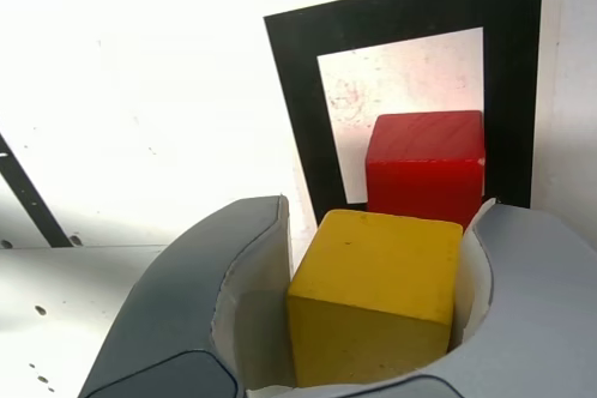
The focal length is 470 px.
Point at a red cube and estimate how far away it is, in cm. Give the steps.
Location: (424, 162)
Edges: (366, 169), (483, 169)
Span in the image = 483 - 366 = 117 px
Real span ≈ 3.9 cm
Distance from the camera = focal length · real span / span in the image = 470 · 3.9 / 117 = 15.7 cm
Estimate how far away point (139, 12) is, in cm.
19.5
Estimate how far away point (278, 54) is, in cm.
19.0
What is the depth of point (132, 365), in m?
0.07
